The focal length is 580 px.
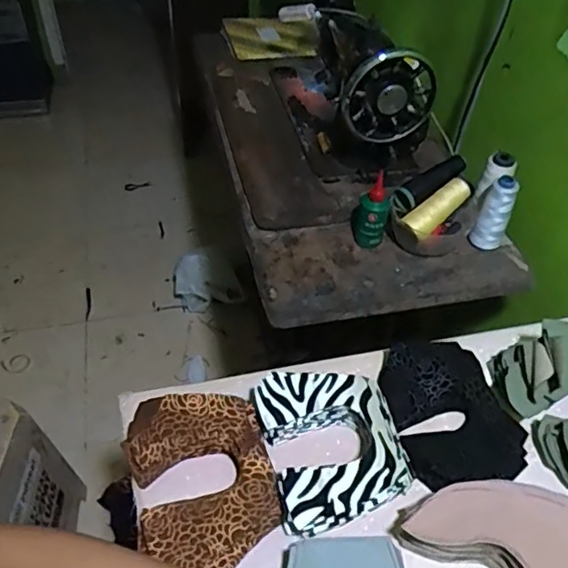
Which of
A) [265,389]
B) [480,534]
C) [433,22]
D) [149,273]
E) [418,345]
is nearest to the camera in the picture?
[480,534]

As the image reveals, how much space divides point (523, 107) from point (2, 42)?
1.925 m

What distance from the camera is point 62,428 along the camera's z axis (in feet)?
4.620

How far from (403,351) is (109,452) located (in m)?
0.986

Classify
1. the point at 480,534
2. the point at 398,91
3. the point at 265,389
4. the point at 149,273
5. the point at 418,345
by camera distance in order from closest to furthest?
the point at 480,534 → the point at 265,389 → the point at 418,345 → the point at 398,91 → the point at 149,273

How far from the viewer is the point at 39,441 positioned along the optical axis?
109.9cm

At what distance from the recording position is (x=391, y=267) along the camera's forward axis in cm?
81.9

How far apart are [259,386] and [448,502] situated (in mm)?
215

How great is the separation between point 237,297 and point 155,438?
1008 millimetres

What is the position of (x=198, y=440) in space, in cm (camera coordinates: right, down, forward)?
(-8.8, 16.0, 59.1)

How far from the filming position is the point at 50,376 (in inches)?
58.62

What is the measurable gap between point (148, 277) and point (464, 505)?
4.368 ft

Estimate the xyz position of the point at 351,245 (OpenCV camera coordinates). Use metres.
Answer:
(0.098, -0.056, 0.837)

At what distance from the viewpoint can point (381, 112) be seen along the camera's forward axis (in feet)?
2.647

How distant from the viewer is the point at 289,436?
0.624m

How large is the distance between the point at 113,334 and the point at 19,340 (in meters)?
0.252

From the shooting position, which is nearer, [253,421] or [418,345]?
[253,421]

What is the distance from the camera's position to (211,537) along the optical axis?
1.737 feet

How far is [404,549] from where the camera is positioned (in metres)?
0.540

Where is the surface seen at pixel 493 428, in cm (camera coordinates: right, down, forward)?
(22.5, 15.5, 61.9)

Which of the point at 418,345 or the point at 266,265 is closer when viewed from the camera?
the point at 418,345

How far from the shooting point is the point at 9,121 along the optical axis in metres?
2.300

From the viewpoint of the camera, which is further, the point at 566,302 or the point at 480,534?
the point at 566,302
